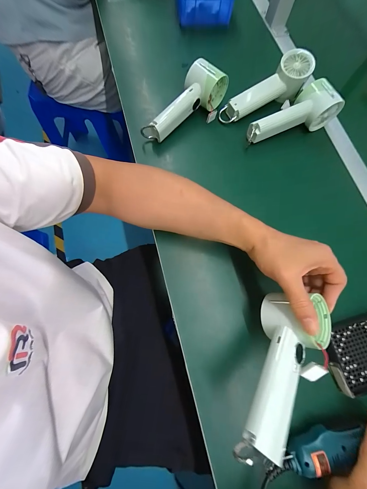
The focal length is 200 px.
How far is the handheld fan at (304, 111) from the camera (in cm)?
39.2
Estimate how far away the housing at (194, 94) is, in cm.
38.8
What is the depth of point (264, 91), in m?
0.39
